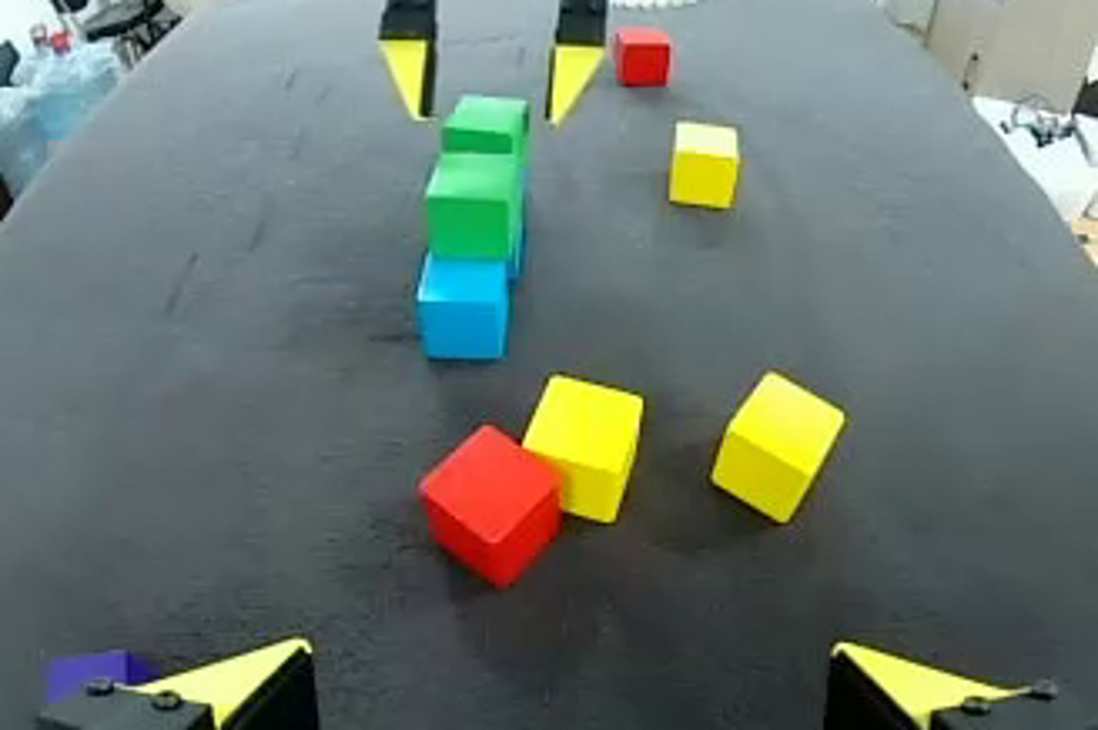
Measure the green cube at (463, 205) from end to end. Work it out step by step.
True span ≈ 3.3 cm
Edge pixels: (426, 205), (520, 205)
Apparent span = 520 − 426 = 94 px
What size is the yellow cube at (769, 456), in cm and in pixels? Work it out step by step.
True span ≈ 4.0 cm
Edge pixels: (744, 502), (805, 394)
Apparent span = √((805 − 744)² + (502 − 394)²) = 124 px
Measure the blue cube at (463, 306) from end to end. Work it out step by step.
True span ≈ 3.6 cm
Edge pixels: (463, 262), (463, 359)
Apparent span = 359 − 262 = 97 px
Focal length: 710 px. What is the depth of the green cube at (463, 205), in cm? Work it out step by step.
Distance from the camera = focal length × true span / apparent span = 710 × 3.3 / 94 = 24.9 cm
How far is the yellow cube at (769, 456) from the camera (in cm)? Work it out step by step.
Distance from the camera = focal length × true span / apparent span = 710 × 4.0 / 124 = 22.9 cm
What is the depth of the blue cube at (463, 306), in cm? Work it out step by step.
Distance from the camera = focal length × true span / apparent span = 710 × 3.6 / 97 = 26.4 cm
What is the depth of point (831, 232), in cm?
32.7
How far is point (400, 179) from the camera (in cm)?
34.9
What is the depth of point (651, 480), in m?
0.236
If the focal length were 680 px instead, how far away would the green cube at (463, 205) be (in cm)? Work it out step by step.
Distance from the camera = focal length × true span / apparent span = 680 × 3.3 / 94 = 23.9 cm
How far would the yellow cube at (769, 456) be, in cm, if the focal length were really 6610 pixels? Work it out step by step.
Distance from the camera = focal length × true span / apparent span = 6610 × 4.0 / 124 = 213.2 cm
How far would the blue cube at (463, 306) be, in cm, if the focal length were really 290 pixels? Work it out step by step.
Distance from the camera = focal length × true span / apparent span = 290 × 3.6 / 97 = 10.8 cm
